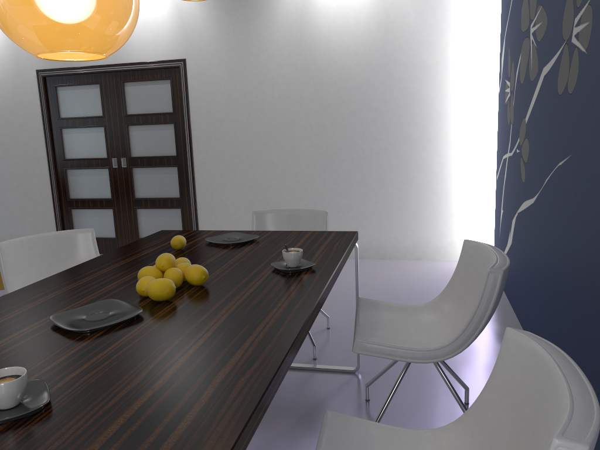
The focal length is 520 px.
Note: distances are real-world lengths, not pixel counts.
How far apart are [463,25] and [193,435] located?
15.0 ft

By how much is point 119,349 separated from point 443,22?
170 inches

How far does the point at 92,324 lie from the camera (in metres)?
1.48

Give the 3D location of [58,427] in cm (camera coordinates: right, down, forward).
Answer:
(-46, 39, 99)

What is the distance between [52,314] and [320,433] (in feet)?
2.96

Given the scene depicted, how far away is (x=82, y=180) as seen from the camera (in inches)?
229

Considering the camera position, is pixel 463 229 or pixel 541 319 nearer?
pixel 541 319

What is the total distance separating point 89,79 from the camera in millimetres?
5562

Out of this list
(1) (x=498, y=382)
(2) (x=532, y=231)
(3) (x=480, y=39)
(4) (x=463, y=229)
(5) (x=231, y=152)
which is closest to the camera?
(1) (x=498, y=382)

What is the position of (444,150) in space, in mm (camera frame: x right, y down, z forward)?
(1354, -695, 4873)

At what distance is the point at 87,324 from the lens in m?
1.48

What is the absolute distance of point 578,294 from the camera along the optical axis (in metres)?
2.17

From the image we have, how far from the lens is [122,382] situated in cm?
116

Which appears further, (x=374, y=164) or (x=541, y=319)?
(x=374, y=164)

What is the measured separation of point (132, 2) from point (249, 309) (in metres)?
0.91

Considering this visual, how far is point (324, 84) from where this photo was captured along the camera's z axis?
500 centimetres

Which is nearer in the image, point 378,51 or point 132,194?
point 378,51

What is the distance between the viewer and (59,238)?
293 cm

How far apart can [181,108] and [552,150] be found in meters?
3.83

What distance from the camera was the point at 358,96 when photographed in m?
4.95

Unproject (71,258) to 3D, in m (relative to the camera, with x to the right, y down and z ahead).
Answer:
(-1.30, 0.19, 2.95)

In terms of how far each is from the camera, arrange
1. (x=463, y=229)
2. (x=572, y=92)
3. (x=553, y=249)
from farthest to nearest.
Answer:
(x=463, y=229)
(x=553, y=249)
(x=572, y=92)

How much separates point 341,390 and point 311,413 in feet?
0.87
